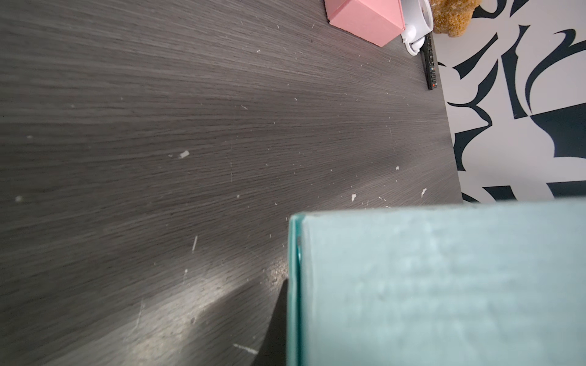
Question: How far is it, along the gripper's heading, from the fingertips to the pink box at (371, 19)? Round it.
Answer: 28 cm

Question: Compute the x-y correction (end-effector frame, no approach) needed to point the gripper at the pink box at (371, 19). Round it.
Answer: 10 cm to the right, 14 cm up

